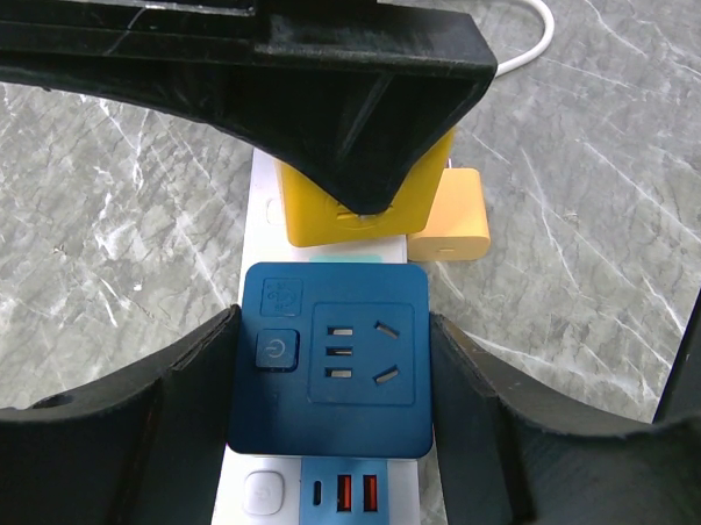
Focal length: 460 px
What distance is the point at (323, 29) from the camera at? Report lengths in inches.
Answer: 3.6 in, roughly.
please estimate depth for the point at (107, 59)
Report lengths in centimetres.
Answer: The depth is 8.6 cm.
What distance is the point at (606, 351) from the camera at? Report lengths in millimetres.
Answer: Approximately 223 mm.
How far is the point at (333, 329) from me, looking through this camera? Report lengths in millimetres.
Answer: It's 139 mm away.
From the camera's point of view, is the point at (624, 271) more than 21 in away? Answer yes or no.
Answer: No.
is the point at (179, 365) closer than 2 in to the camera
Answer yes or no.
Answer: No.
